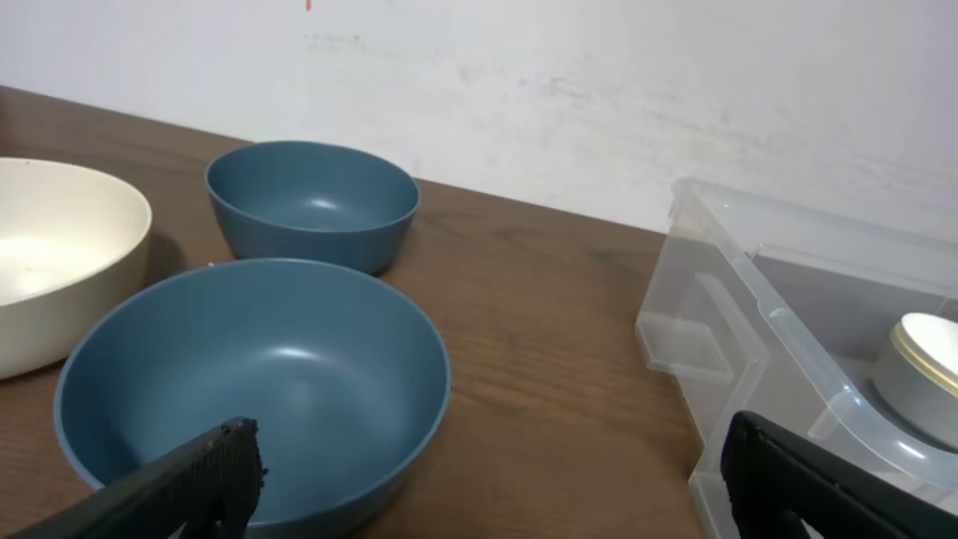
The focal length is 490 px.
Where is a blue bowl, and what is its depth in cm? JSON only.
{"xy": [256, 381], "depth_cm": 29.2}
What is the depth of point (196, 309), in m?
0.284
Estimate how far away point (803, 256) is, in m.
0.404
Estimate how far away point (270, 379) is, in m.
0.295
